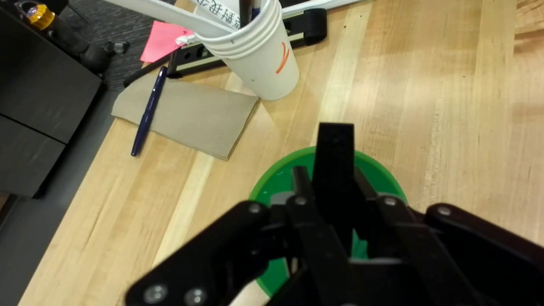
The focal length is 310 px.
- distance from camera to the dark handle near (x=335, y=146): 0.154 m
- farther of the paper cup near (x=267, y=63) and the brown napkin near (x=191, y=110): The brown napkin
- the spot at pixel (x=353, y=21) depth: 0.361 m
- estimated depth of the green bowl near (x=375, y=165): 0.222 m
